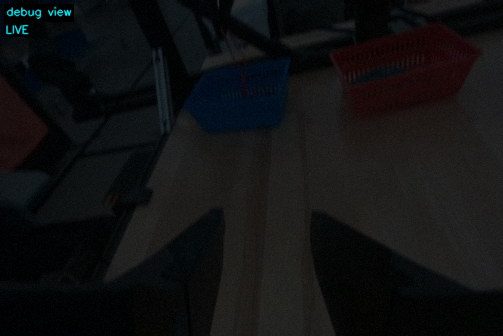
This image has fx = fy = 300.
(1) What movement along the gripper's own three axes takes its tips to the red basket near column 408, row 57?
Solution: right: 9.2 inches, up: 2.1 inches and forward: 14.8 inches
